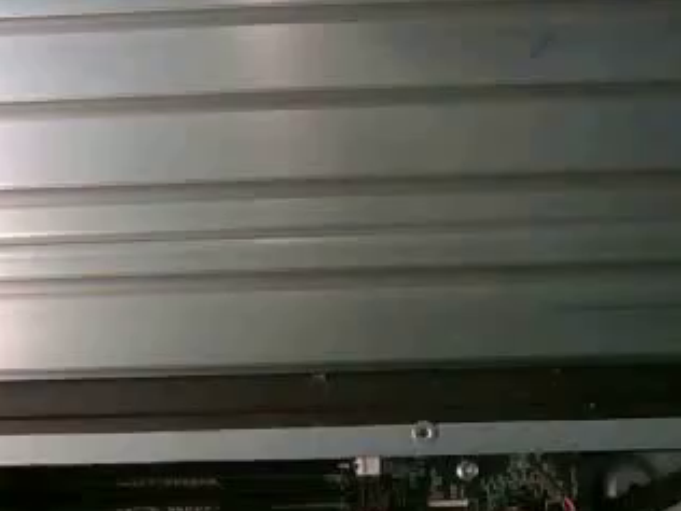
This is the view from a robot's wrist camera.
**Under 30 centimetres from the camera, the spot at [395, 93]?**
no

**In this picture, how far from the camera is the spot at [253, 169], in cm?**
Roughly 36.4 centimetres from the viewpoint.

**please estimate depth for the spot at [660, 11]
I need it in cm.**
The spot at [660, 11] sits about 38.9 centimetres away.

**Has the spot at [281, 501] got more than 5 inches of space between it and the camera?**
yes

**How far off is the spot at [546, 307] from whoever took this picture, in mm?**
Its depth is about 361 millimetres.

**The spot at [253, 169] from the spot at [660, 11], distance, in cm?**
18.7 centimetres

